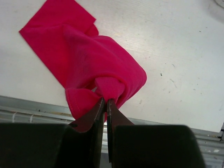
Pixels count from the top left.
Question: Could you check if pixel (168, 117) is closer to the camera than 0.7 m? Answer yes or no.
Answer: Yes.

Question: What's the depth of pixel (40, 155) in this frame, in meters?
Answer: Approx. 0.030 m.

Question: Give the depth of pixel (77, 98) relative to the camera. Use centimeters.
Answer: Approx. 17.2 cm.

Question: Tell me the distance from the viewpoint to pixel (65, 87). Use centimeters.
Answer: Approx. 37.9 cm.

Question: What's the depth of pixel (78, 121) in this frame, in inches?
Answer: Approx. 3.3 in.

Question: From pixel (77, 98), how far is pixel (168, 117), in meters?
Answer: Approx. 0.366 m.

